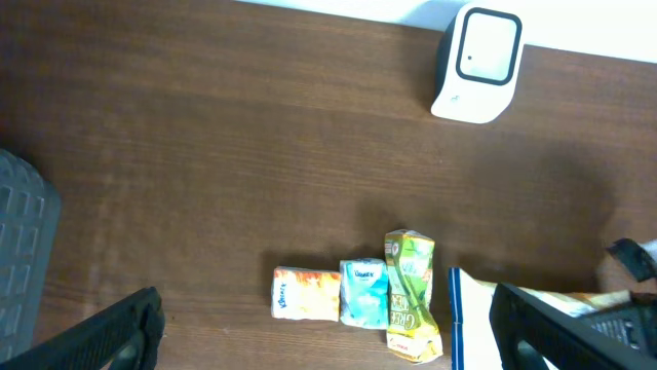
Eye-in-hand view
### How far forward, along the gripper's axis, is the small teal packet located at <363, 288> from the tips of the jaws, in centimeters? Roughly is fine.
Estimated 21 cm.

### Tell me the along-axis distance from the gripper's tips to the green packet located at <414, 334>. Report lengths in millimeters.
173 mm.

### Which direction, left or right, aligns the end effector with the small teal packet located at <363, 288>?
right

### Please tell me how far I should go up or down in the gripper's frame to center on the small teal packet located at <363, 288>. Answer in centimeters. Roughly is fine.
Shift 19 cm down.

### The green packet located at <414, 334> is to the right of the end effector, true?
Yep.

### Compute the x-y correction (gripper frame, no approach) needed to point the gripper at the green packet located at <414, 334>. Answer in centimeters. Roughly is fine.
It's 9 cm right and 22 cm down.

